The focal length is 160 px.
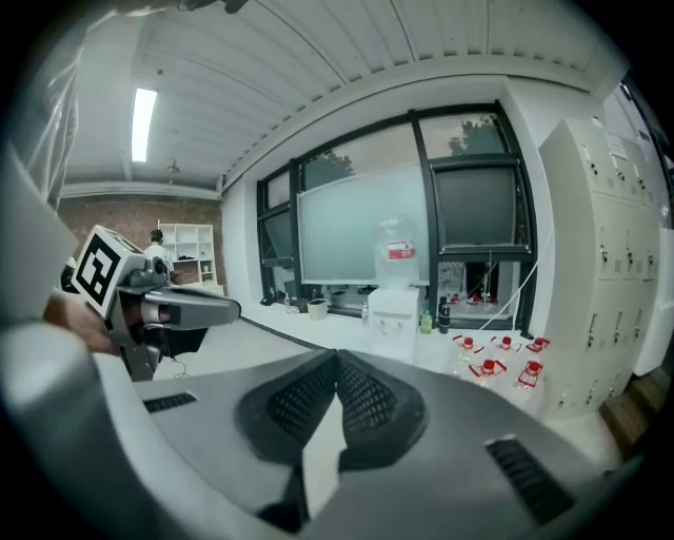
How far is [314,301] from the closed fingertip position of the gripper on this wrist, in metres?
1.864

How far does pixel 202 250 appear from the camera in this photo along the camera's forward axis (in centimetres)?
236.9

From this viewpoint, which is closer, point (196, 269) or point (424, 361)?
point (424, 361)

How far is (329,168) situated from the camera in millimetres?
1837

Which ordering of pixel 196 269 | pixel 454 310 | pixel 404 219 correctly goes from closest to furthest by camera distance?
pixel 404 219, pixel 454 310, pixel 196 269

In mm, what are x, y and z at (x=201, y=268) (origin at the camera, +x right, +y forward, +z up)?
(-2495, 2357, 14)

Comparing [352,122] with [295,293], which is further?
[295,293]

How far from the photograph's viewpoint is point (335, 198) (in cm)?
182.0

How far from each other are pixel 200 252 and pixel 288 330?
86.19 inches

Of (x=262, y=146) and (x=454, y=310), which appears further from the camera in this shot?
(x=262, y=146)

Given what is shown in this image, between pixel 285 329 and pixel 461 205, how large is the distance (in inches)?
94.46

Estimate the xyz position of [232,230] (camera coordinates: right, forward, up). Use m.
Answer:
(-1.972, 2.568, 0.716)

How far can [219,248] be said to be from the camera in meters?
2.765

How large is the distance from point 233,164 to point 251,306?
8.182ft

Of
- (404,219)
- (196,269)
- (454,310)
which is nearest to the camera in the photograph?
(404,219)

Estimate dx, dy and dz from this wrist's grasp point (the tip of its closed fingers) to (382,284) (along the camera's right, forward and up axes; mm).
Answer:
(292, 898, -45)

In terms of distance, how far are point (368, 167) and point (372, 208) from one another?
494 mm

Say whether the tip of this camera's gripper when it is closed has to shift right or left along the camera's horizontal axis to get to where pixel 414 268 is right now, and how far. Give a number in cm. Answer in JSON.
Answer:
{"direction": "right", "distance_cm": 47.6}

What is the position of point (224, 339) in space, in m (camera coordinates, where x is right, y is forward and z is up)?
(-1.623, 1.866, -0.994)

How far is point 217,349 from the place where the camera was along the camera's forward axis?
5.254ft

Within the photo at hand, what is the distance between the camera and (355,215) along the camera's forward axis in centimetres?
171.4

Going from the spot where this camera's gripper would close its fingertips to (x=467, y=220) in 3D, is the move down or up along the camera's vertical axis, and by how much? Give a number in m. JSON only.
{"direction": "up", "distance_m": 0.483}

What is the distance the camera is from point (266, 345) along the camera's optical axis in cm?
180.0

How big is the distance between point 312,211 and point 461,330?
84.52 inches

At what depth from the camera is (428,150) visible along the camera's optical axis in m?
1.230

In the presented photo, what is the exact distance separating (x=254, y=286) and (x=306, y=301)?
3.514 ft

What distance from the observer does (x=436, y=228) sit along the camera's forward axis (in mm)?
1225
